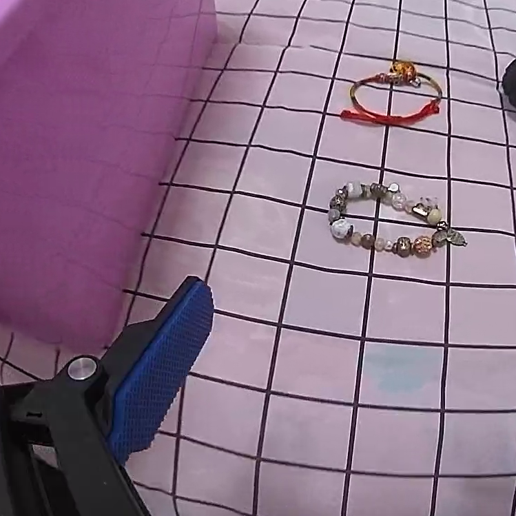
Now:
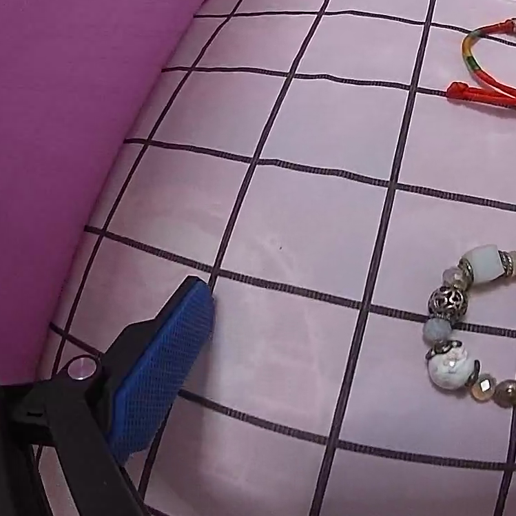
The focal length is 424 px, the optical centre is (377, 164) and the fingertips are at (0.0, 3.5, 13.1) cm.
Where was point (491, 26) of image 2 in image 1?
[367, 78]
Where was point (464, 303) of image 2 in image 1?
[345, 204]
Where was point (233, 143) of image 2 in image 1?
[236, 139]
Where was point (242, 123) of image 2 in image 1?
[240, 130]
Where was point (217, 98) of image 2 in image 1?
[223, 117]
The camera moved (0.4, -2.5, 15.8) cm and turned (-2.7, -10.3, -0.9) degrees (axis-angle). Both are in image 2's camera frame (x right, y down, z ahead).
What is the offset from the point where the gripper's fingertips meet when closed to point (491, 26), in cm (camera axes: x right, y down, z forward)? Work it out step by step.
Match in image 1: (367, 78)
Lens distortion: too large to triangulate
Depth ≈ 16.9 cm
Right of the camera ≈ 4.9 cm
Down from the camera ≈ -5.9 cm
Offset = (right, down, depth) - fingertips = (4.9, -5.9, 16.9) - (0.0, 3.5, 13.1) = (4.9, -9.4, 3.8) cm
Is that point where the fingertips would close? no
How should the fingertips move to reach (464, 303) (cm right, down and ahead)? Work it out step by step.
Match in image 1: (345, 204)
Lens distortion: small
Corrected for the turn = (345, 204) rotated by (2.7, 10.3, 0.9) degrees = (421, 184)
Parallax in y = 184 - 303 = -119 px
Pixels from centre = 184 - 164 = 20 px
Depth = (focal length * move down - pixels from centre * move ahead) / parallax = (424 * (-2.5) - 20 * 15.8) / (-119) = (-1060 - 316) / (-119) = -1376 / (-119) = 11.6 cm
Right of the camera ≈ 2.5 cm
Down from the camera ≈ 4.0 cm
Offset = (right, down, depth) - fingertips = (2.5, 4.0, 11.6) - (0.0, 3.5, 13.1) = (2.5, 0.5, -1.5) cm
Is that point where the fingertips would close? maybe
